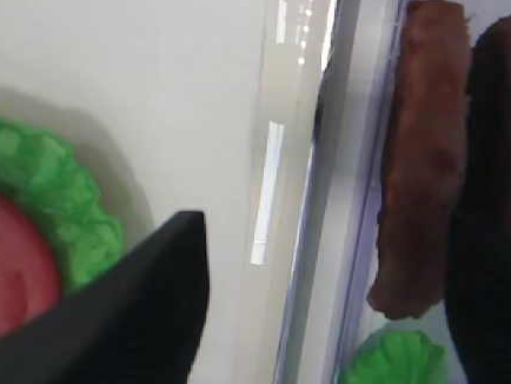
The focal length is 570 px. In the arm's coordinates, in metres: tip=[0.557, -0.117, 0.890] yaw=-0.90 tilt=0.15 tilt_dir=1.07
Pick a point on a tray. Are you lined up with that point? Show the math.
Tray: pixel (291, 103)
Spot straight below the gripper: (340, 130)
Gap right in the picture: about -0.018 m
Gap up in the picture: about 0.011 m
Picture right, in the arm's axes = (cos(yaw), sin(yaw)) = (cos(-0.90), sin(-0.90)) = (0.622, -0.783)
Picture up, in the arm's axes = (-sin(yaw), cos(yaw)) = (0.783, 0.622)
Move = gap right * picture right + gap up * picture up = -0.018 * (0.622, -0.783) + 0.011 * (0.783, 0.622) = (-0.003, 0.021) m
New position = tip + move = (0.557, -0.117) + (-0.003, 0.021) = (0.554, -0.096) m
Distance to move = sqrt((-0.003)^2 + 0.021^2) = 0.021 m
Lined up (within 0.02 m)? 0.021 >= 0.02, so no
